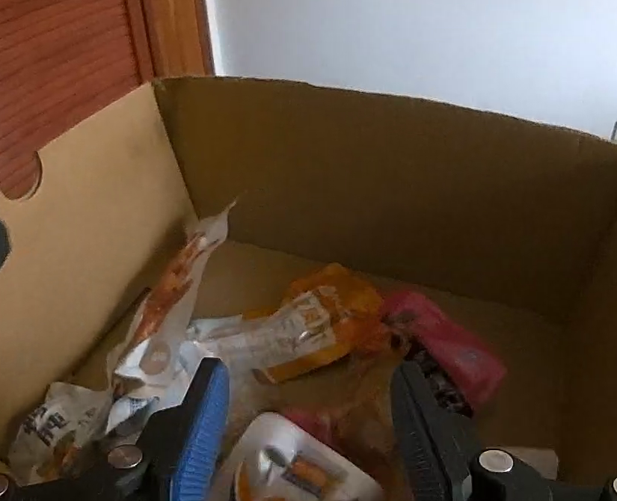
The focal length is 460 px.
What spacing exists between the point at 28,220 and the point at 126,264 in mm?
77

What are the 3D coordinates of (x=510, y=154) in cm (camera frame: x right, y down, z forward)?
(10.3, -4.9, 21.5)

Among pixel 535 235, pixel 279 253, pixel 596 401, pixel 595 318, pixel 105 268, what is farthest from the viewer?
pixel 279 253

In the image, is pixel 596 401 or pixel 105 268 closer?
pixel 596 401

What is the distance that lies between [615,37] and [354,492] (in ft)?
5.672

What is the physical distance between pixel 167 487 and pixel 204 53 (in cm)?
211.1

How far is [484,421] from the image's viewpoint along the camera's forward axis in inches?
8.27

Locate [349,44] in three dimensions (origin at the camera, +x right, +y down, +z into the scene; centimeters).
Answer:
(16.6, -83.4, 173.2)

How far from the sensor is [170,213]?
0.306m

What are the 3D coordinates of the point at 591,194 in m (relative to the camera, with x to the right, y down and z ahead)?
(0.146, -0.029, 0.205)

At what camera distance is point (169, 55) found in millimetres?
1707

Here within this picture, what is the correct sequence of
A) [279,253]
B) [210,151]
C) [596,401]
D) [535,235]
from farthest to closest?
1. [279,253]
2. [210,151]
3. [535,235]
4. [596,401]

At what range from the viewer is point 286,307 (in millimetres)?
257

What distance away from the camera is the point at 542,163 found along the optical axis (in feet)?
0.688

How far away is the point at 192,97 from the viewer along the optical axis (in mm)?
275

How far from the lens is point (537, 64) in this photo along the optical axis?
1444 mm

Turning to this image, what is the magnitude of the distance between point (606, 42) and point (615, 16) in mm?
106

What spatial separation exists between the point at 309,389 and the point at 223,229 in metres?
0.103

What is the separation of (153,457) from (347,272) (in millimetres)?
217

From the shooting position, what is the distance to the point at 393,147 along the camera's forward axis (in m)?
0.241

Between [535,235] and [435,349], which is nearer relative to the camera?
[435,349]

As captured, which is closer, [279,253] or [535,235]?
[535,235]

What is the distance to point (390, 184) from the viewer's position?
254 mm
